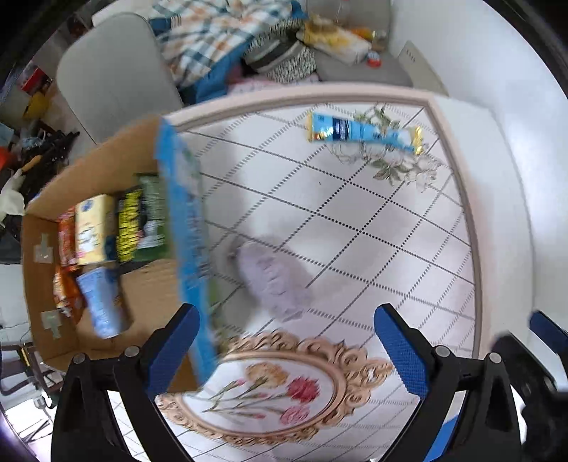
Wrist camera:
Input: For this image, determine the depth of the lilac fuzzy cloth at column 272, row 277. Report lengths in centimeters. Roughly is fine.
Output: About 25 centimeters.
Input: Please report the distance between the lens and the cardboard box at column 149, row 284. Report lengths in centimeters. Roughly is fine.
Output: About 24 centimeters.
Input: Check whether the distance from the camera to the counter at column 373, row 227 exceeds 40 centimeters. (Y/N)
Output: N.
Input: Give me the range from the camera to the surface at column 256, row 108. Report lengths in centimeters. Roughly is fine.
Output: About 27 centimeters.
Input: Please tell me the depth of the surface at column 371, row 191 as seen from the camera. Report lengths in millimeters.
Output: About 263 millimeters.
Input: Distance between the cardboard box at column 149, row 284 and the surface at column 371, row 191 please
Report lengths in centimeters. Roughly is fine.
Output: About 31 centimeters.
